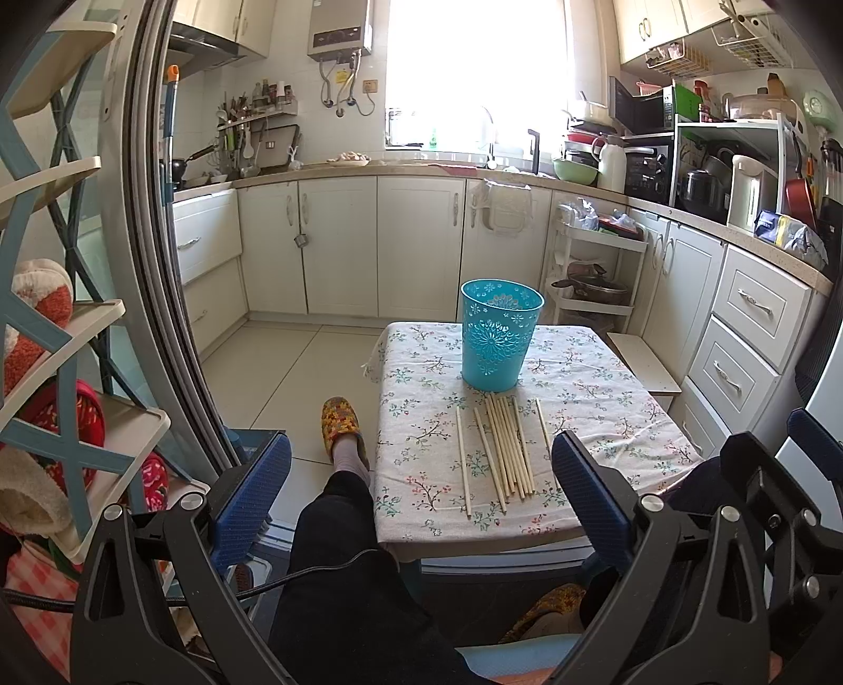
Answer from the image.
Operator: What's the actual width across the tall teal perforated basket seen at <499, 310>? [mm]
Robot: About 108 mm
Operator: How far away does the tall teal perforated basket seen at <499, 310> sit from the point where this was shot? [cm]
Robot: About 44.7 cm
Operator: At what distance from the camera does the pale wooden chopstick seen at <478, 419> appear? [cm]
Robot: About 46.5 cm
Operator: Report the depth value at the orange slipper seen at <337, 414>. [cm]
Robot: About 92.6 cm
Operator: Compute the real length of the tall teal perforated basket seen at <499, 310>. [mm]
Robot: About 192 mm
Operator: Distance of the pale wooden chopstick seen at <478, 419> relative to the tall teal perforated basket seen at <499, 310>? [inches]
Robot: About 6.4 in
